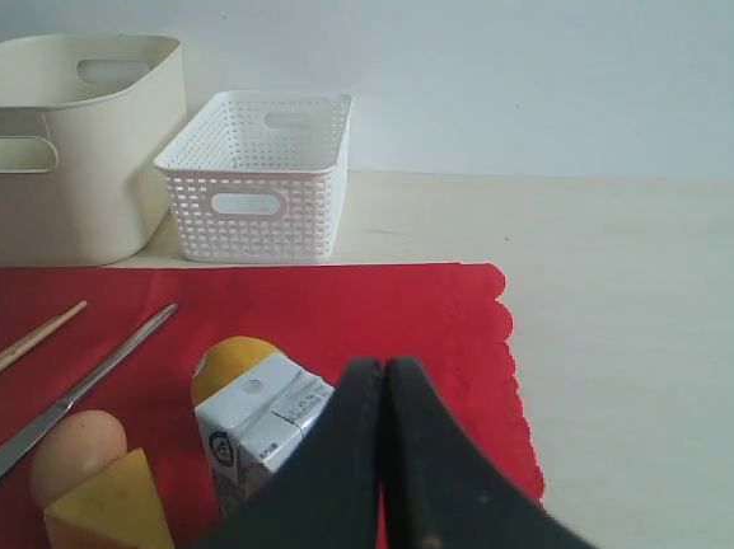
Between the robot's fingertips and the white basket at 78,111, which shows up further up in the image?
the white basket at 78,111

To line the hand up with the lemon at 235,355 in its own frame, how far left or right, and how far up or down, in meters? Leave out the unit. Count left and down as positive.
[0.077, 0.110]

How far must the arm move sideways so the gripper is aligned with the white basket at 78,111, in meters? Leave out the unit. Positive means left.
0.212

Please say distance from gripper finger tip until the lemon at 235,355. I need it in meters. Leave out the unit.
0.239

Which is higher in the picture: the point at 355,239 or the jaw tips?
the point at 355,239

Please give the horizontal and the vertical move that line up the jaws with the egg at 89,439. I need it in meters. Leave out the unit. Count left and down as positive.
[0.144, 0.135]

